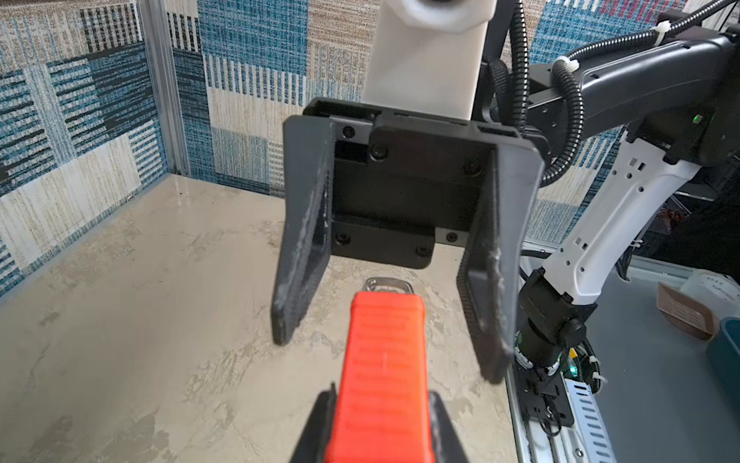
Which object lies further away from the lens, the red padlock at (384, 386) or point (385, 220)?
Point (385, 220), by depth.
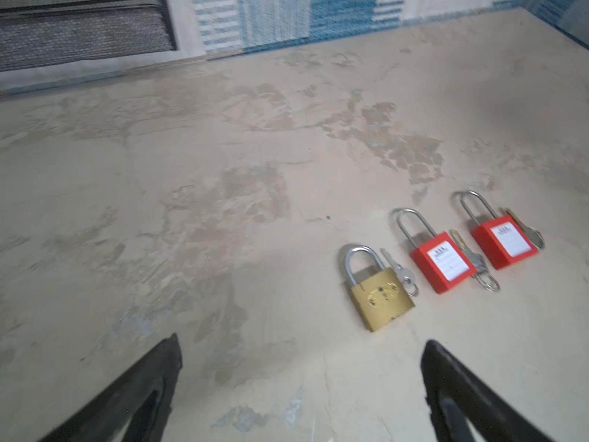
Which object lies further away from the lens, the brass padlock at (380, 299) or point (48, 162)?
Point (48, 162), by depth.
